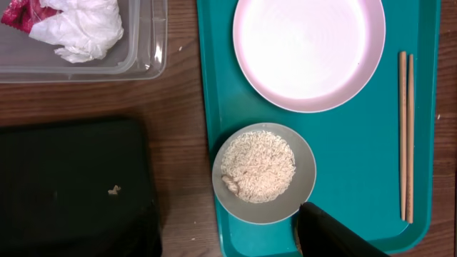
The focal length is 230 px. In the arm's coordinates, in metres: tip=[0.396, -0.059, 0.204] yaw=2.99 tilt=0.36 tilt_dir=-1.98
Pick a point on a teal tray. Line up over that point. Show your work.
Teal tray: at (350, 133)
Spot straight below the gripper: (213, 139)
Gap right in the picture ≈ 0.186 m
Gap up in the picture ≈ 0.006 m
Picture right, in the arm's axes = (cos(yaw), sin(yaw)) = (cos(2.99), sin(2.99)) = (-0.989, 0.151)
Picture up, in the arm's axes = (-sin(yaw), cos(yaw)) = (-0.151, -0.989)
Move = gap right × picture right + gap up × picture up = 0.186 × (-0.989, 0.151) + 0.006 × (-0.151, -0.989) = (-0.185, 0.022) m
Goal = tip + move = (0.396, -0.059) + (-0.185, 0.022) = (0.211, -0.037) m
Distance to move = √((-0.185)² + 0.022²) = 0.186 m
Lined up to begin with (within 0.02 m)? 0.186 ≥ 0.02, so no
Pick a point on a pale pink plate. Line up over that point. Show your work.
Pale pink plate: at (308, 42)
Spot straight below the gripper: (213, 139)
Gap right in the picture ≈ 0.120 m
Gap up in the picture ≈ 0.123 m
Picture right, in the arm's axes = (cos(yaw), sin(yaw)) = (cos(2.99), sin(2.99)) = (-0.989, 0.151)
Picture up, in the arm's axes = (-sin(yaw), cos(yaw)) = (-0.151, -0.989)
Move = gap right × picture right + gap up × picture up = 0.120 × (-0.989, 0.151) + 0.123 × (-0.151, -0.989) = (-0.137, -0.104) m
Goal = tip + move = (0.396, -0.059) + (-0.137, -0.104) = (0.259, -0.163) m
Distance to move = √((-0.137)² + (-0.104)²) = 0.172 m
Lined up to begin with (within 0.02 m)? 0.172 ≥ 0.02, so no
